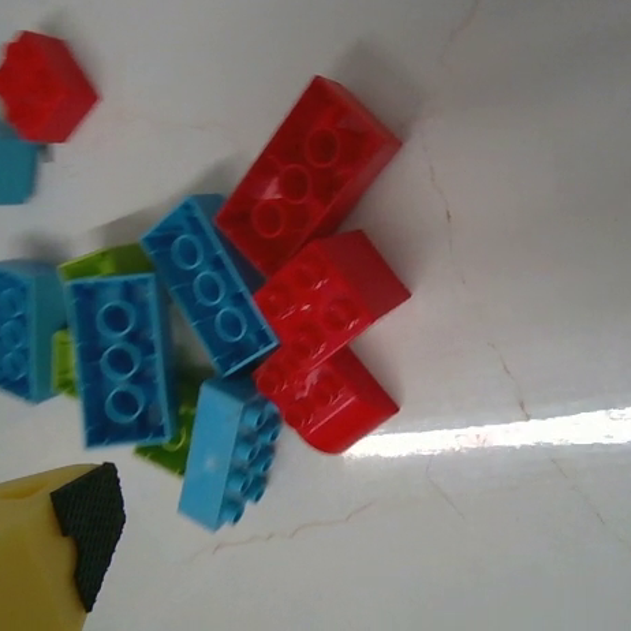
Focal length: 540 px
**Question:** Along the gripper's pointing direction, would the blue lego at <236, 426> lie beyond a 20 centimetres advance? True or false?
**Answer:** False

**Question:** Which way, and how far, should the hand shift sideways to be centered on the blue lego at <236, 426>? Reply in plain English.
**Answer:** It comes to 5.4 centimetres to the left.

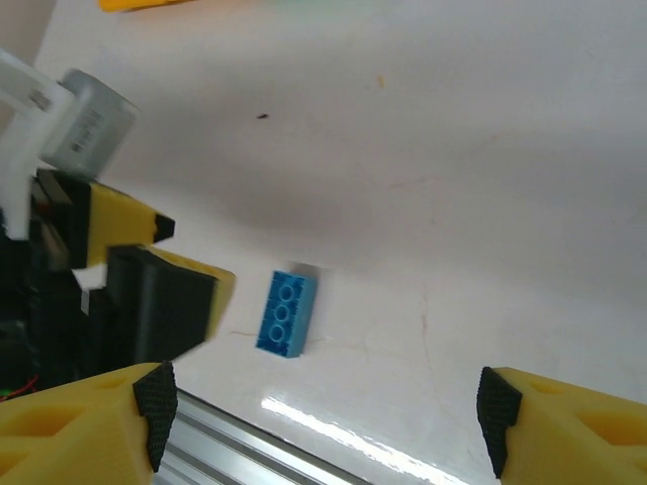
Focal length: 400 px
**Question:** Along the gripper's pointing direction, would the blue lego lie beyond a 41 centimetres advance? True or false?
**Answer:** False

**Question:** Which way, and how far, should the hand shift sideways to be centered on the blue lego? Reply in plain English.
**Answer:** It comes to 2.8 centimetres to the left.

